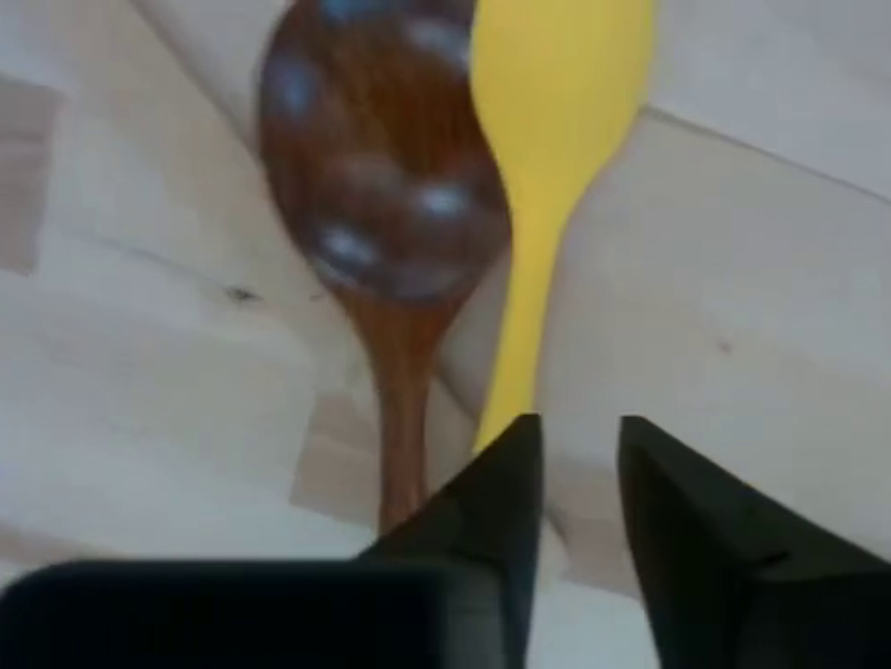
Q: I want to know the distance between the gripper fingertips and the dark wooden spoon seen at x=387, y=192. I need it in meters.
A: 0.068 meters
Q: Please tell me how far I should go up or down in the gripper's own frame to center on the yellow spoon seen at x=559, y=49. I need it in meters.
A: 0.068 meters up
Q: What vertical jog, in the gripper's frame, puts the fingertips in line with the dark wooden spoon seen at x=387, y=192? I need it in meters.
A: 0.039 meters up
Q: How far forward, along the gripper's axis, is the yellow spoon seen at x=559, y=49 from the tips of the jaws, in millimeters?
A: 46 millimeters
